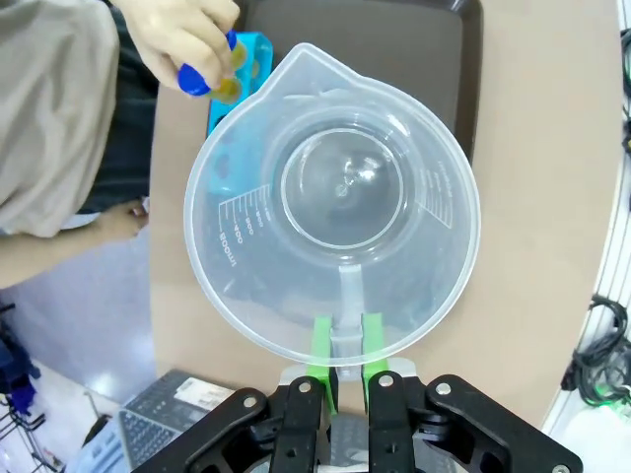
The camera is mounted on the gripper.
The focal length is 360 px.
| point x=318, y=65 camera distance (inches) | 4 |
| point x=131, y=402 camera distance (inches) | 15 |
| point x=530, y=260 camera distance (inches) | 15 |
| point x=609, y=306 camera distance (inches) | 19 |
